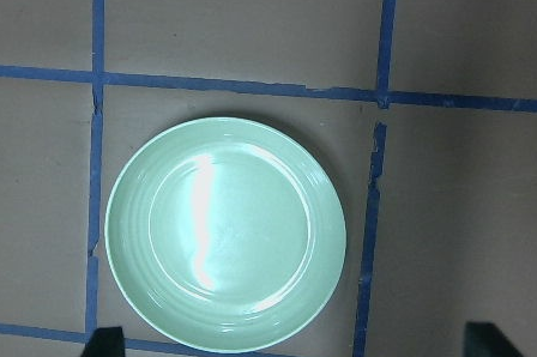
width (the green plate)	20.6 cm
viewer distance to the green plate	48.3 cm
